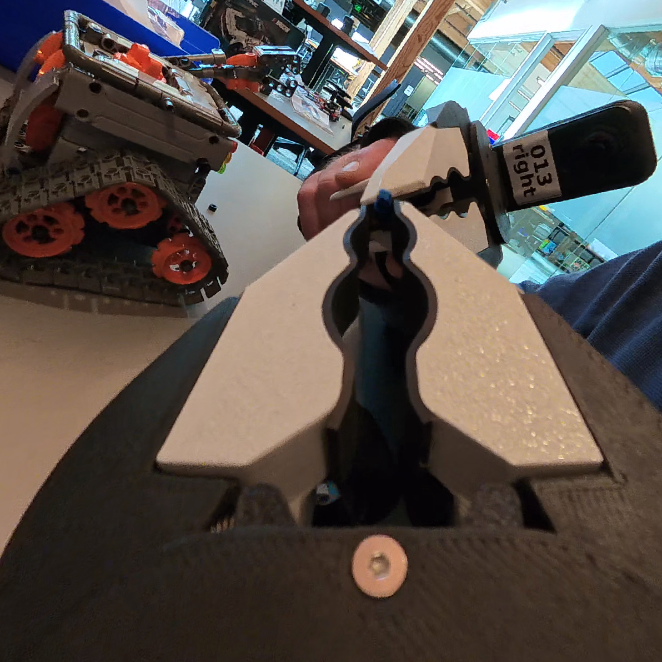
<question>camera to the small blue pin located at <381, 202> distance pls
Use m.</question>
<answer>0.132</answer>
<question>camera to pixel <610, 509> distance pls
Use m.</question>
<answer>0.059</answer>
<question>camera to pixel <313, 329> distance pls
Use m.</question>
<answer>0.088</answer>
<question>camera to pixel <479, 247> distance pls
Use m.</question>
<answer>0.202</answer>
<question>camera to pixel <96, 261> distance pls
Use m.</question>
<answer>0.285</answer>
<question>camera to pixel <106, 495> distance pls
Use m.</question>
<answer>0.068</answer>
